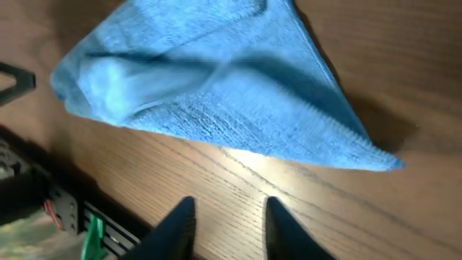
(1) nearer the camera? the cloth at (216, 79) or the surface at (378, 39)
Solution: The surface at (378, 39).
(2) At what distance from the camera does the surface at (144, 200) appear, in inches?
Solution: 11.3 inches.
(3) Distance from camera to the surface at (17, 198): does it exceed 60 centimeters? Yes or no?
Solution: No.
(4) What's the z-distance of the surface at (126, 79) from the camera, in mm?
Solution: 233 millimeters.
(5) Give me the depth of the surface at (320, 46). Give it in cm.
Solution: 16.5 centimeters.
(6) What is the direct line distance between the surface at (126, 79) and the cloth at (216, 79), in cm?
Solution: 9.8 centimeters.
